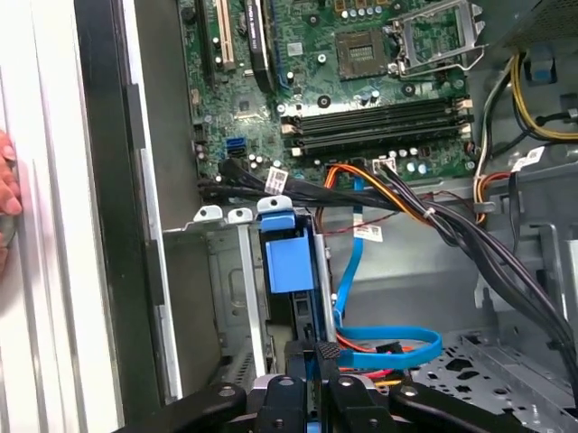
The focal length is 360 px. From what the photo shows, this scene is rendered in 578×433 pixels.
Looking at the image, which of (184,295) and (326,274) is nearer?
(326,274)

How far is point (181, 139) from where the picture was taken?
288 millimetres

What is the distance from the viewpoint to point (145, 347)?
166 millimetres

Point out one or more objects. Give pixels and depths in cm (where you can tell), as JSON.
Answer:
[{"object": "blue flat cable", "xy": [390, 361]}, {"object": "disk", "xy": [291, 262], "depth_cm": 17.9}]

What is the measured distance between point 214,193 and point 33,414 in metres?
0.290

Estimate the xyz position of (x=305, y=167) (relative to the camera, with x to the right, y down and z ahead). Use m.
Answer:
(0.017, -0.047, 0.318)

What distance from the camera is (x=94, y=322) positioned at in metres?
0.350

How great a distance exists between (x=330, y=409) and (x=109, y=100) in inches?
6.36

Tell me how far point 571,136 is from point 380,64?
0.518 ft

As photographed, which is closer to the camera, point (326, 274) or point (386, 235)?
point (326, 274)

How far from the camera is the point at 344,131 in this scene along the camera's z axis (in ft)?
1.025

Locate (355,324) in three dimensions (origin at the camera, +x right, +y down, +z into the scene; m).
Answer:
(0.064, 0.097, 0.335)

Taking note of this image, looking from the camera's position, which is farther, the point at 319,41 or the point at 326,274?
the point at 319,41

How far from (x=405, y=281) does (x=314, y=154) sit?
14.4 centimetres

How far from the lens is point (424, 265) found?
0.330 metres

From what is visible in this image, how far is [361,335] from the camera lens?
22.1 centimetres

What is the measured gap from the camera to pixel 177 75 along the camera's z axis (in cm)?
30.1

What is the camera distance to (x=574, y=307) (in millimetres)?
169
